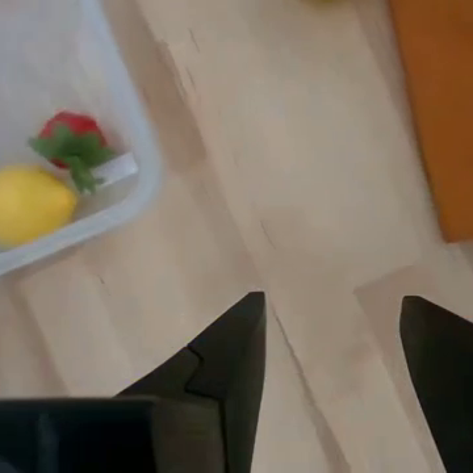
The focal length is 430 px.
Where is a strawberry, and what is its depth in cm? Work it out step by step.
Location: (70, 142)
Endpoints: (61, 167), (98, 126)
Span in the image = √((98 − 61)² + (167 − 126)²) = 55 px
True span ≈ 2.9 cm
Depth = focal length × true span / span in the image = 430 × 2.9 / 55 = 22.7 cm
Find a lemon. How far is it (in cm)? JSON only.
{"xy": [20, 205], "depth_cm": 20.9}
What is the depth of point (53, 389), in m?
0.255
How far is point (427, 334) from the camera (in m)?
0.092
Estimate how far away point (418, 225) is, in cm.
25.1
